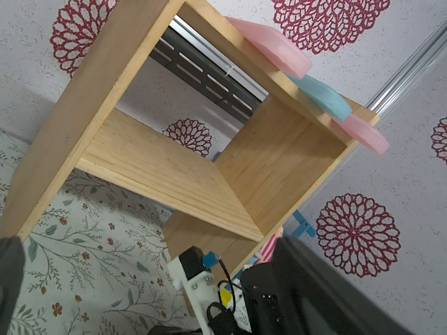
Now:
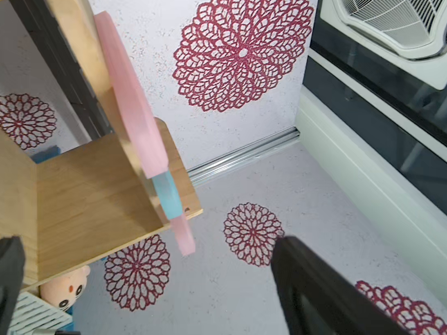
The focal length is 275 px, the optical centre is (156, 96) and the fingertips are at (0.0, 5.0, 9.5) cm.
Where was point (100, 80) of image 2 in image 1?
[236, 36]
